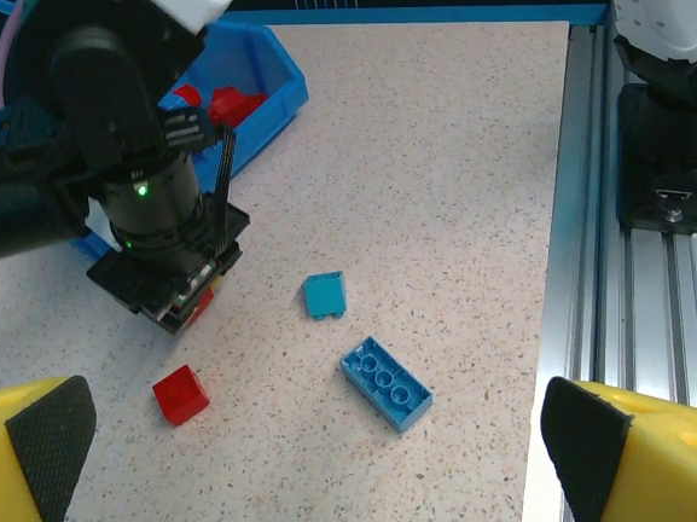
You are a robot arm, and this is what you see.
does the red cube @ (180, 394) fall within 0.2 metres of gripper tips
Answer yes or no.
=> No.
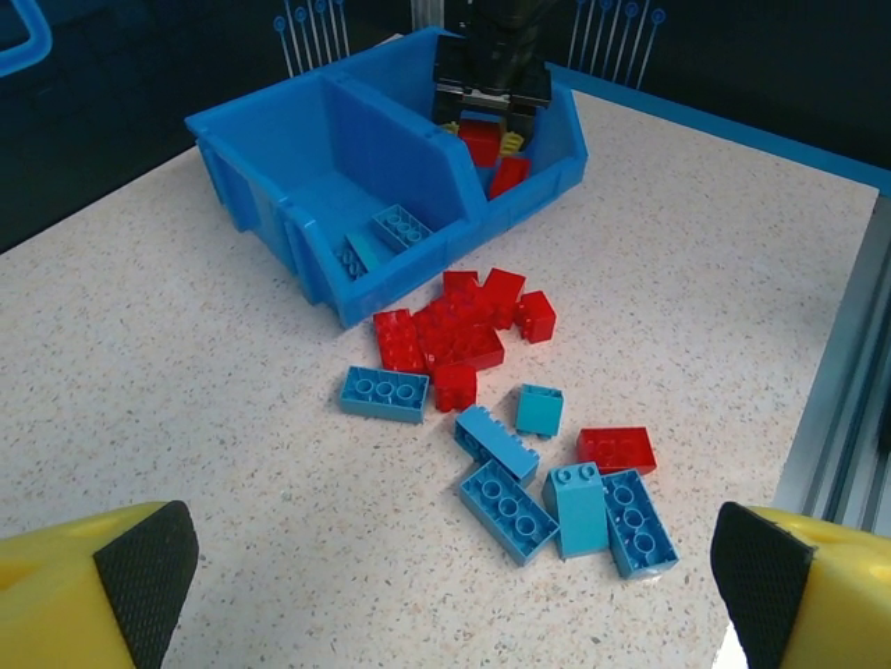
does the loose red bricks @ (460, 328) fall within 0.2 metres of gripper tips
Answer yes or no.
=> No.
